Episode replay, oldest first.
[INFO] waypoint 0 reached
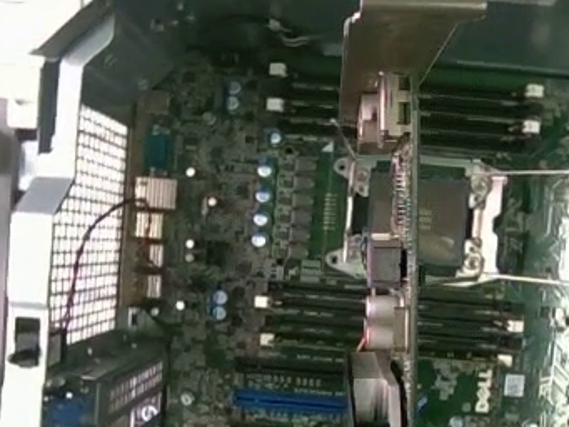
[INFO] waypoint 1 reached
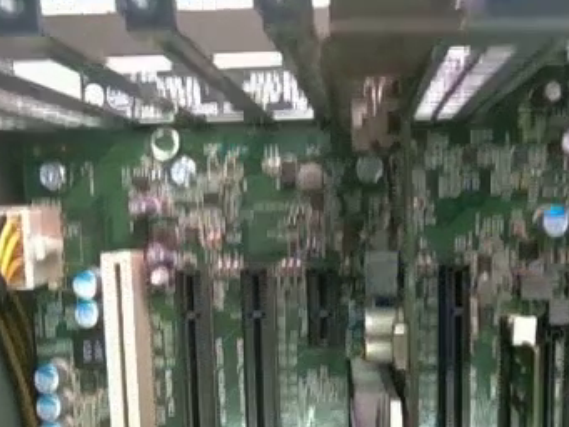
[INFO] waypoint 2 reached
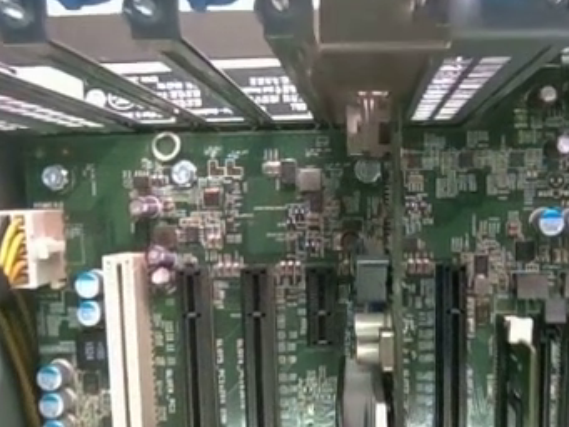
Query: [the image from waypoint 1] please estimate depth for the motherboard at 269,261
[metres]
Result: 0.209
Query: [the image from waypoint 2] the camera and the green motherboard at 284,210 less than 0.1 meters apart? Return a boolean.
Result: False
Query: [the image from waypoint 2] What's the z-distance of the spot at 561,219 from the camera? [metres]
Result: 0.195
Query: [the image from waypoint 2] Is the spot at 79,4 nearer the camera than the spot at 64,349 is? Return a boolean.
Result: True
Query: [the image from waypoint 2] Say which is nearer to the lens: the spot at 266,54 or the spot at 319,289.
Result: spot at 266,54
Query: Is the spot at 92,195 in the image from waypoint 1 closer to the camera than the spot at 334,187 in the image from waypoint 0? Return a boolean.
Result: True
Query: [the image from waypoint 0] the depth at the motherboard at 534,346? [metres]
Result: 0.376
